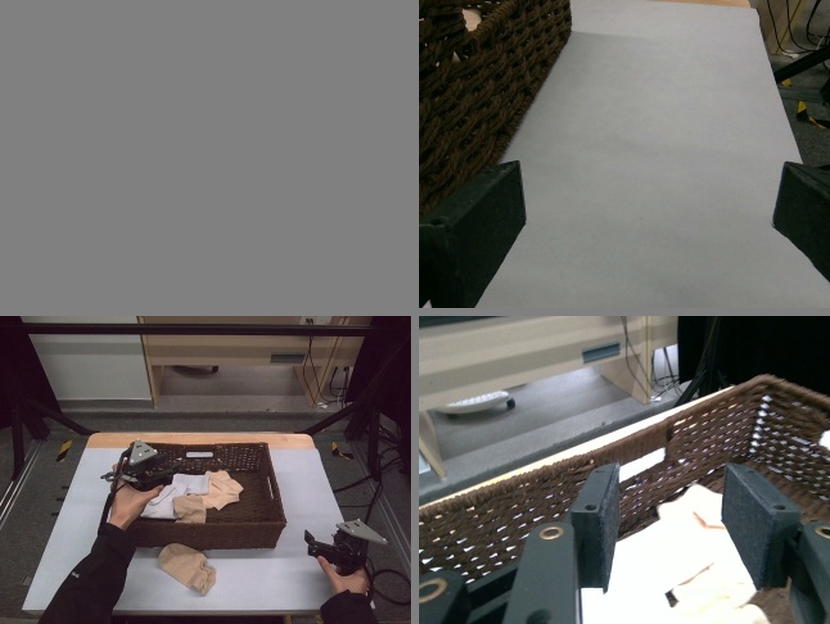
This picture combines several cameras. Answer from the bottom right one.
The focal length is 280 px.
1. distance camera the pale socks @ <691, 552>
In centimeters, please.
around 26.2 cm
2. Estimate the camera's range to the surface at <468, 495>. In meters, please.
around 0.197 m
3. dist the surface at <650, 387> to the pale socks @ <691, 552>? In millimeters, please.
around 1613 mm
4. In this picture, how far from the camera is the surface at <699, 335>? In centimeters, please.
around 143.5 cm
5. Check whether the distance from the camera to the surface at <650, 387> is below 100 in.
yes
